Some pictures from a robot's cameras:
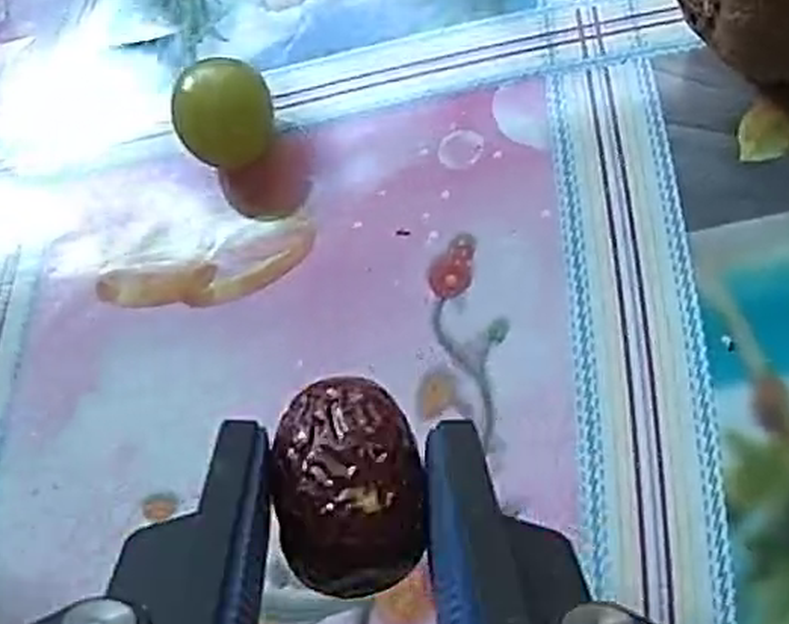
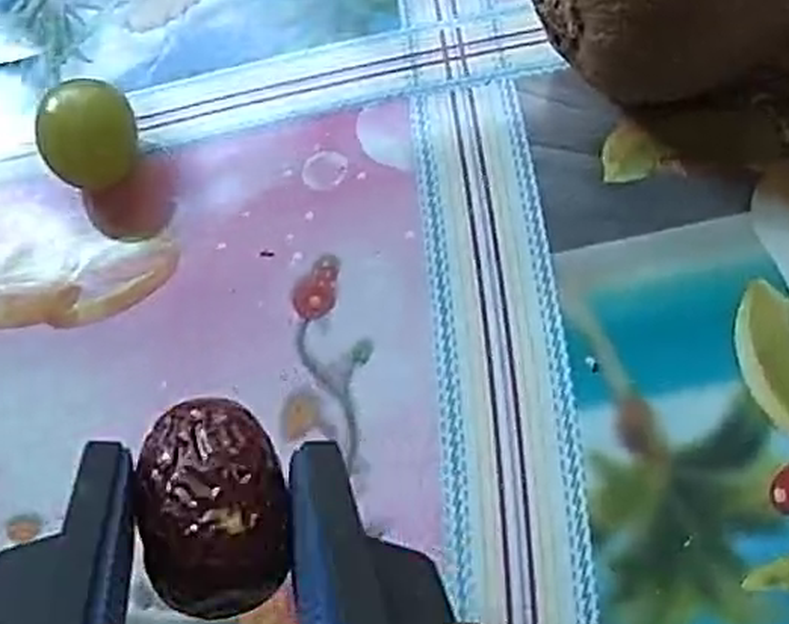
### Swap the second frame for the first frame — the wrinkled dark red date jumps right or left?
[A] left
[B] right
[B]

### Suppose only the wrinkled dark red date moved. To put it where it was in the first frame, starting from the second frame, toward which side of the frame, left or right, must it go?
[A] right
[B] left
[A]

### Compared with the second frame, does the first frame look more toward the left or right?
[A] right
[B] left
[B]

